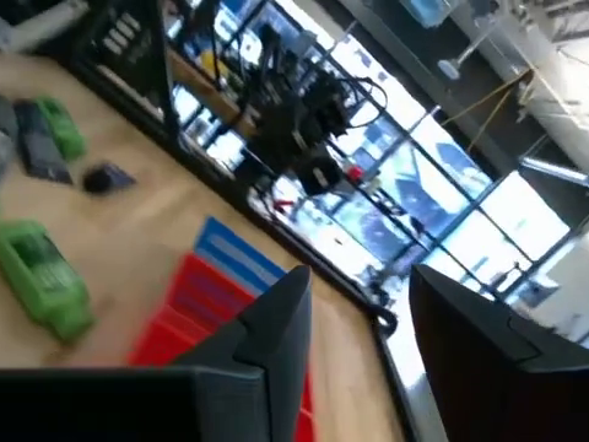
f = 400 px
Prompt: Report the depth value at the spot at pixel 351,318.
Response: approximately 0.70 m

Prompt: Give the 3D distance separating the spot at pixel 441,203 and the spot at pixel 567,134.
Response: approximately 1.35 m

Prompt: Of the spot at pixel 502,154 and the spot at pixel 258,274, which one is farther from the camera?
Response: the spot at pixel 502,154

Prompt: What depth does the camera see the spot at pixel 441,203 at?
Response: approximately 3.50 m

